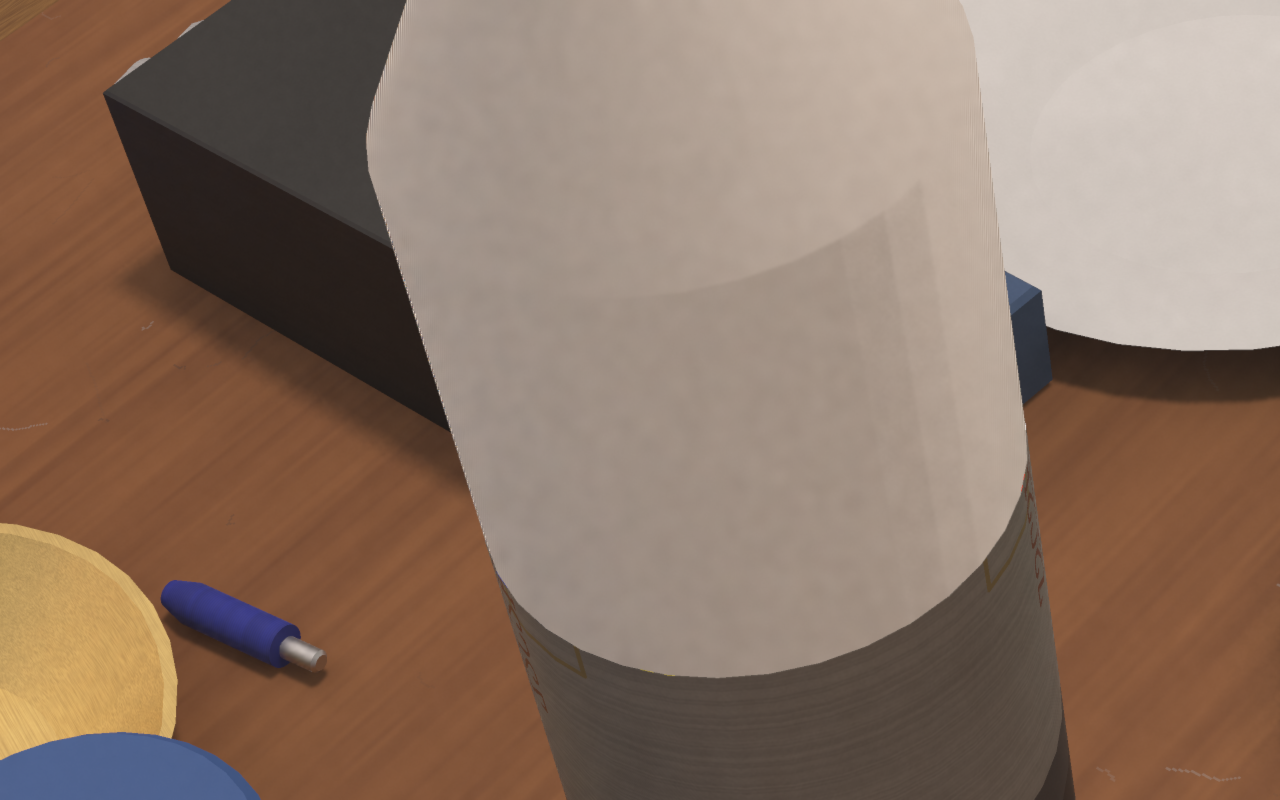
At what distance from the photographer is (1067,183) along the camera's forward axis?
752mm

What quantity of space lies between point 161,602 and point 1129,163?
0.853 ft

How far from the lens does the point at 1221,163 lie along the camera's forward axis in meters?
0.75

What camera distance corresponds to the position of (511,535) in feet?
1.50

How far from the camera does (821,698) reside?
458 mm

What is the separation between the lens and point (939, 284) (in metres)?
0.42

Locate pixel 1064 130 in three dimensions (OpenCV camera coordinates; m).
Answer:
(0.107, -0.068, 0.767)

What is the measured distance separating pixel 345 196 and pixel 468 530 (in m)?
0.08

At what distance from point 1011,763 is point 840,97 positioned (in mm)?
140

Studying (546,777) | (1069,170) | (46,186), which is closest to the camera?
(546,777)

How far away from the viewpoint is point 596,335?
1.340 feet

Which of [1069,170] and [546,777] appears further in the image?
[1069,170]

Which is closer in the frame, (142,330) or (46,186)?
(142,330)

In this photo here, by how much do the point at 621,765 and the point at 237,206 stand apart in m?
0.29

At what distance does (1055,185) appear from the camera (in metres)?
0.75

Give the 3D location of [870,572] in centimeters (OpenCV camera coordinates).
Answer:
(3.4, 2.5, 44.5)

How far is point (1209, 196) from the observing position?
2.424ft

